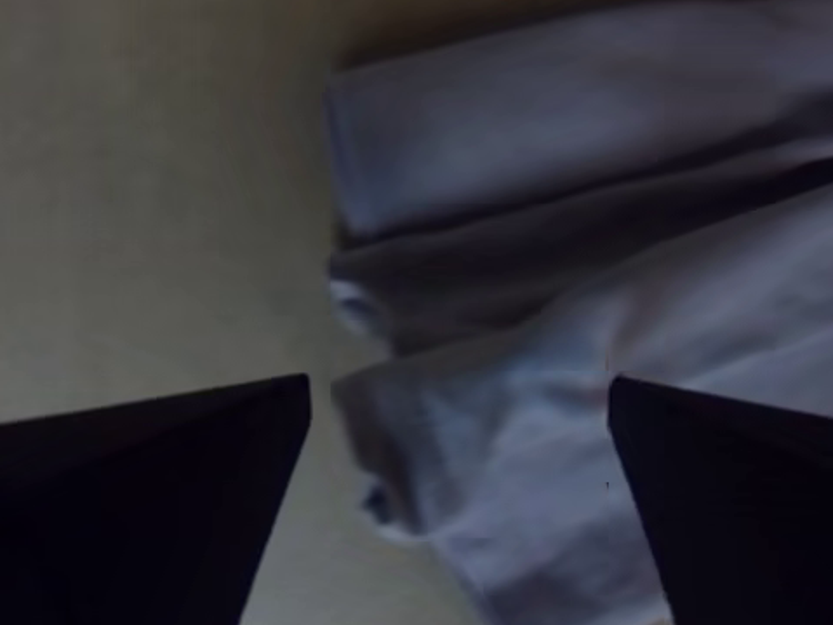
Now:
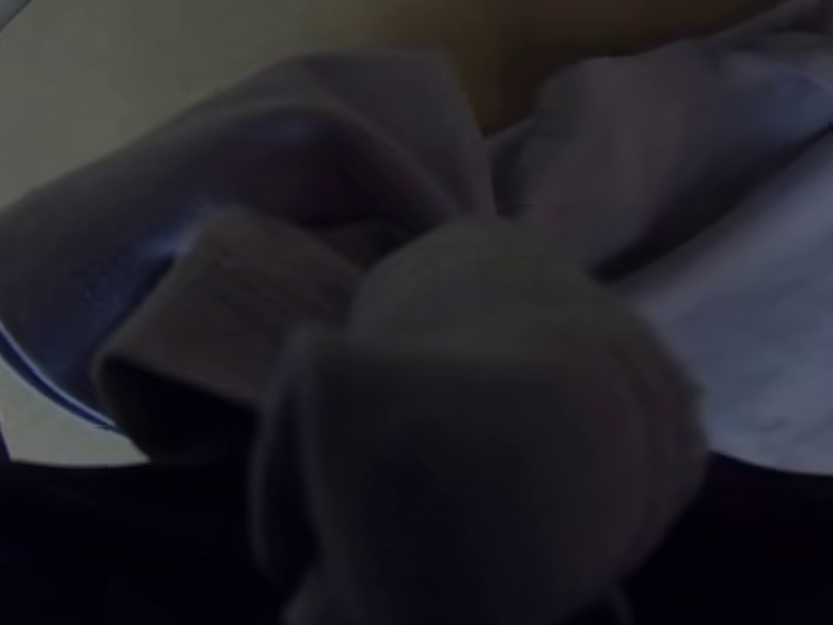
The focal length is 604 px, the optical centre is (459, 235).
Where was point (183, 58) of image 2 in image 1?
out of view
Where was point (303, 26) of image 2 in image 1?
out of view
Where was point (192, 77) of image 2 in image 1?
out of view
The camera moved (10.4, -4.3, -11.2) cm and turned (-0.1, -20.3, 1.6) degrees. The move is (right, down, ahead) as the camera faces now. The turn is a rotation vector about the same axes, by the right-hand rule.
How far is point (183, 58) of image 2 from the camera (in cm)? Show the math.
In image 1: out of view, so can't triangulate
Estimated depth ~ 29.5 cm
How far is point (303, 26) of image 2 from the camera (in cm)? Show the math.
In image 1: out of view, so can't triangulate
Estimated depth ~ 27.8 cm
